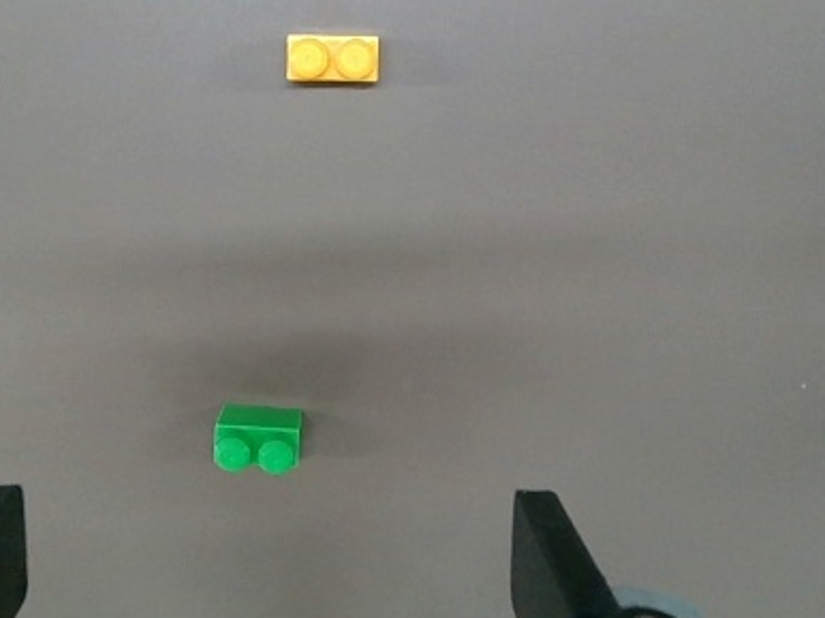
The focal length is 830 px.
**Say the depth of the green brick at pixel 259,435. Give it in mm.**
610 mm

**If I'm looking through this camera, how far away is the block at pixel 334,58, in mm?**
561 mm

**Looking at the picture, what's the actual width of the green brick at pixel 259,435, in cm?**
4.5 cm

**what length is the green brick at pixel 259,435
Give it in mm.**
64 mm

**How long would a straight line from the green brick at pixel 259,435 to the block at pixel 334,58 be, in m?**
0.278 m

